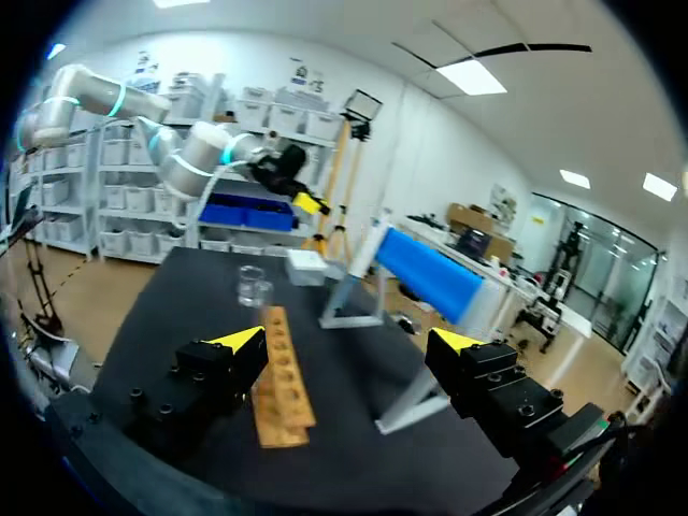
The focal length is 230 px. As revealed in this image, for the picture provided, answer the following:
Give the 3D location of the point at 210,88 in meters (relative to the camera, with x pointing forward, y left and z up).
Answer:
(1.216, 1.113, 1.305)

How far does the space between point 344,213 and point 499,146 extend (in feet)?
11.47

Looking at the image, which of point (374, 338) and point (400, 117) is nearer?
point (374, 338)

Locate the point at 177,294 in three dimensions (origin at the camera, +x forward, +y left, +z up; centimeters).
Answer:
(44.8, 43.2, -11.0)

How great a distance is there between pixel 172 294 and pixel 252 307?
222mm

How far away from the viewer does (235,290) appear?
21.85 inches

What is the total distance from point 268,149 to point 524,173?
18.469 feet

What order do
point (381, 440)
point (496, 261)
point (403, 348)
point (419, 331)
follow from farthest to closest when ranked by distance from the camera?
point (419, 331) → point (496, 261) → point (403, 348) → point (381, 440)

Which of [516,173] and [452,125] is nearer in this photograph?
[452,125]

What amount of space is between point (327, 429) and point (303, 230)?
74.76 inches

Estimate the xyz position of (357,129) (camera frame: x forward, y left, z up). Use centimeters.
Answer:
(197.8, -8.7, 117.3)

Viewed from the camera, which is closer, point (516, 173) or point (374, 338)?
point (374, 338)

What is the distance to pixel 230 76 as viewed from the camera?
1.59 meters

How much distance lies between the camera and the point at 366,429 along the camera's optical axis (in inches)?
10.82

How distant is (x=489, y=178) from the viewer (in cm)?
341.6

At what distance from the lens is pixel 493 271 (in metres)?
1.57

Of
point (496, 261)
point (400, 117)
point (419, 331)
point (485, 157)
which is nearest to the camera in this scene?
point (496, 261)

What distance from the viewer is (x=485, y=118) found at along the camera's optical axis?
250.9 centimetres

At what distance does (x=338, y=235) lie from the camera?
225.7cm

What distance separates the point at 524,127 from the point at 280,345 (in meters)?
3.68

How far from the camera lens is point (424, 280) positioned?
0.32 meters

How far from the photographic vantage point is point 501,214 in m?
3.85

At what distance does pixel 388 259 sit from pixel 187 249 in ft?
2.33
